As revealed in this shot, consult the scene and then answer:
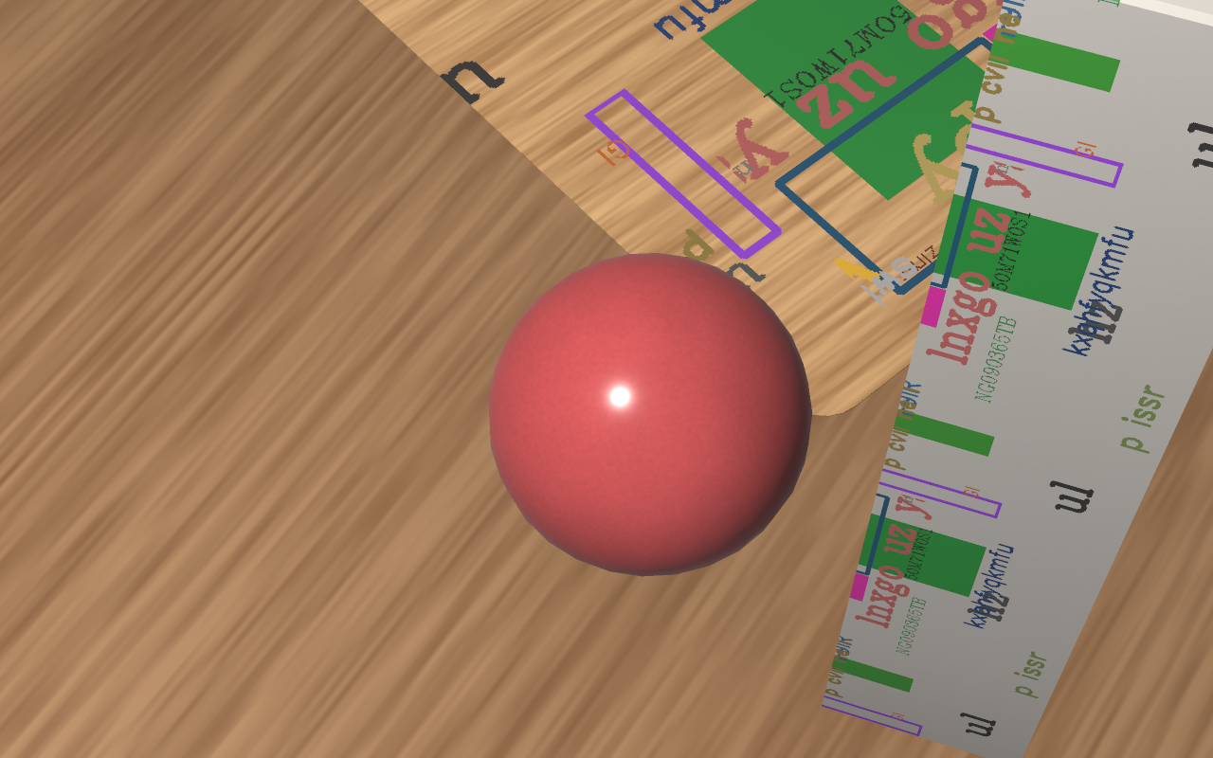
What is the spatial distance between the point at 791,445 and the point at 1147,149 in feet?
0.447

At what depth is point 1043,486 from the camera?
1.029ft

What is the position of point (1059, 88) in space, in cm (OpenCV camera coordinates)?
(5.0, -3.2, 24.7)

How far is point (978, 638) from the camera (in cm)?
35.5

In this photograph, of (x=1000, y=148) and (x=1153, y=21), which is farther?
(x=1000, y=148)

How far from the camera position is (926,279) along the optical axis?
1.460 ft

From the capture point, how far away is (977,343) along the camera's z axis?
0.291 meters

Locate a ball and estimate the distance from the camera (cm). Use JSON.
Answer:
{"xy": [649, 414], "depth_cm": 36.5}

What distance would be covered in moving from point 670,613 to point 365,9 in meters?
0.156

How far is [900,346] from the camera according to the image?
17.17 inches

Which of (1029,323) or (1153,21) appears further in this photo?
(1029,323)

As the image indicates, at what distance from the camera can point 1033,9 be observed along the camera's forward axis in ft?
0.783

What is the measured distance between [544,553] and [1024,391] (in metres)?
0.135

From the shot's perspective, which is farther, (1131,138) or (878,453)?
(878,453)

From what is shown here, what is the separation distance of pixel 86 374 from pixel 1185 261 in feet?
0.771

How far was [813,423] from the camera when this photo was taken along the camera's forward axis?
0.427 m

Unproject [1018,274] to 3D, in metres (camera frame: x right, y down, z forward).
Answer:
(0.051, -0.013, 0.276)

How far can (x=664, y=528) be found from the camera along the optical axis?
1.220 feet
